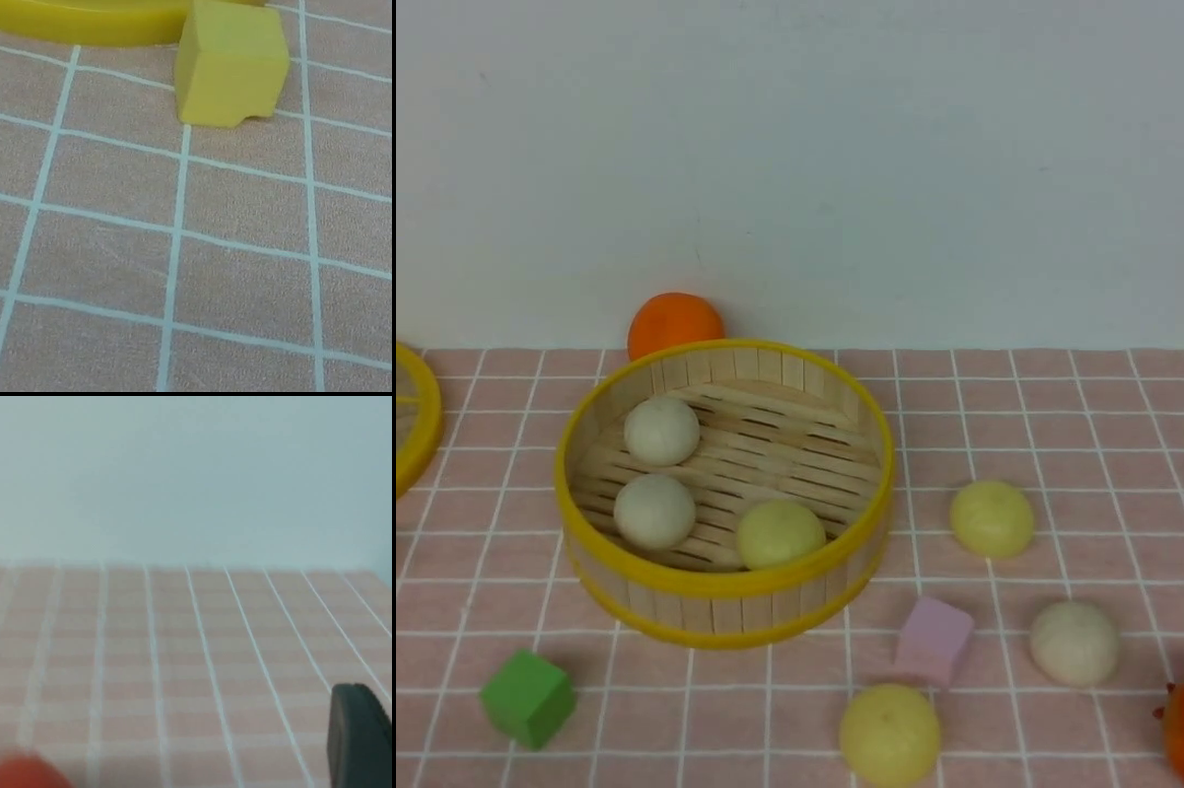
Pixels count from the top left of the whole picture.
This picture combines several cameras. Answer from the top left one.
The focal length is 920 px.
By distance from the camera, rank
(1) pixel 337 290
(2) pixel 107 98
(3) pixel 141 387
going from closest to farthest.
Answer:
(3) pixel 141 387
(1) pixel 337 290
(2) pixel 107 98

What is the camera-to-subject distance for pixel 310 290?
312mm

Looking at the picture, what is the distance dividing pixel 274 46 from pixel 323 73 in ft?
0.223

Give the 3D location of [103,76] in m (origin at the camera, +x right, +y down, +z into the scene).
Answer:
(-0.037, -0.048, 0.368)

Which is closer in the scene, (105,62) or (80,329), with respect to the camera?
(80,329)

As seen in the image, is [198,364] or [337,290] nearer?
[198,364]

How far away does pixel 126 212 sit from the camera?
31.7 cm

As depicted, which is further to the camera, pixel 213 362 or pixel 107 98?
pixel 107 98

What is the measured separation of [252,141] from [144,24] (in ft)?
0.220

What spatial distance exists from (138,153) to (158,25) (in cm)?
6.9

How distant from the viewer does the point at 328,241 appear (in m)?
0.332

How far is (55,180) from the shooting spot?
0.319 metres

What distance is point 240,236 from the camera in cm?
32.2

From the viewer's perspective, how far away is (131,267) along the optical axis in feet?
0.980

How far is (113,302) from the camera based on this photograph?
0.286 meters

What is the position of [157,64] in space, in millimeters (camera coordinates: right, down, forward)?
(-16, -55, 382)

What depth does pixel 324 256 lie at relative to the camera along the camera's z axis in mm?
326

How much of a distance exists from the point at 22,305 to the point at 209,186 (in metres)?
0.091

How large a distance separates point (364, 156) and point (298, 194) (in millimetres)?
43

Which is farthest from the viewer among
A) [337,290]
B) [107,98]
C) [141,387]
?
[107,98]

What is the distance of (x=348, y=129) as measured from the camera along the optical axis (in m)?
0.384

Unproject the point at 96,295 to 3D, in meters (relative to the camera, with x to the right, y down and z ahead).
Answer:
(-0.031, 0.031, 0.287)

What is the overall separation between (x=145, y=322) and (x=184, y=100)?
0.102 metres
